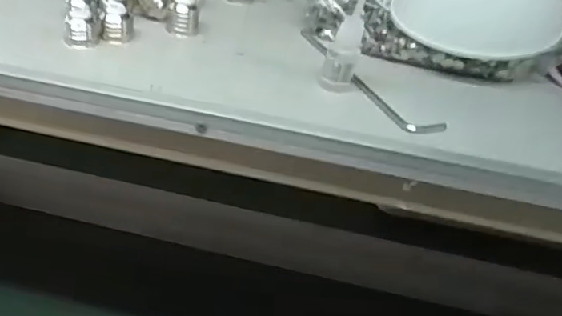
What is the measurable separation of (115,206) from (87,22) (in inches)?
15.02

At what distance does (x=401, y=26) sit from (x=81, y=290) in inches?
19.03

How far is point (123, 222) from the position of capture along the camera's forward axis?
691 mm

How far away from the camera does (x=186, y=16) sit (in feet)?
1.334

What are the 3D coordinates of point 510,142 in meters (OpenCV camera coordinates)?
(0.146, -0.008, 0.392)

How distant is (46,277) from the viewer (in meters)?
0.643

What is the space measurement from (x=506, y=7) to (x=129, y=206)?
0.487m

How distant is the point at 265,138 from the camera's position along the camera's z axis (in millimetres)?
359

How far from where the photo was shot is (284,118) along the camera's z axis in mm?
367

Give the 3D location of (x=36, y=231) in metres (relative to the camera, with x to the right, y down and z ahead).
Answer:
(-0.324, 0.097, 0.653)

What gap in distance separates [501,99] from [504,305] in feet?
1.207

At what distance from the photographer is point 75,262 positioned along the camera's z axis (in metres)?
0.653

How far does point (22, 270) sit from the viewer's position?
640mm

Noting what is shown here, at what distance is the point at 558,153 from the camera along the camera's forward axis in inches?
15.02

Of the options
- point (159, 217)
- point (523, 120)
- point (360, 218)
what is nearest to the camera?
point (523, 120)

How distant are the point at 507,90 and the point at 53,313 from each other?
1.813 feet

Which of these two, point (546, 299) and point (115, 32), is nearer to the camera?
point (115, 32)

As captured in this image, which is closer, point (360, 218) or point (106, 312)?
point (106, 312)

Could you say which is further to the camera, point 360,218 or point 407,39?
point 360,218

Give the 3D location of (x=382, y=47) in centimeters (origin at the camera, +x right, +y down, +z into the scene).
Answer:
(7.1, -8.2, 43.3)

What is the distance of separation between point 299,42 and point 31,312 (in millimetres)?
482

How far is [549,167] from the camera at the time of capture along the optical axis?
0.375 meters

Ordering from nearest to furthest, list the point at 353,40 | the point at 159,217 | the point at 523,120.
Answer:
the point at 353,40 < the point at 523,120 < the point at 159,217
